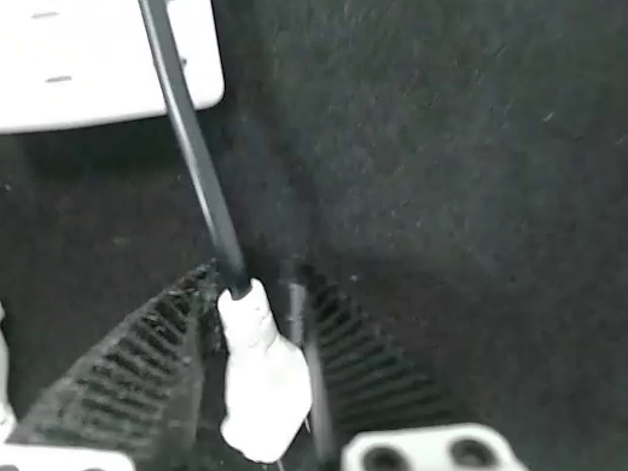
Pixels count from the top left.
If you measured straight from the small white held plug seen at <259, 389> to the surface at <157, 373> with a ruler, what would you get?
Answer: About 2.9 cm apart.
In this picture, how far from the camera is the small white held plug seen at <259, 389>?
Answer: 11.8 cm from the camera.
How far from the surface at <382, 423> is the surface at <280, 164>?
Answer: Just about 6.0 cm.
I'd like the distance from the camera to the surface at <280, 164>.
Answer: Approximately 12.3 cm.
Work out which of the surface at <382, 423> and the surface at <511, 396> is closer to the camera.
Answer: Looks like the surface at <382, 423>.
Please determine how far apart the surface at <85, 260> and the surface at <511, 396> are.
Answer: Looks like 10.6 cm.
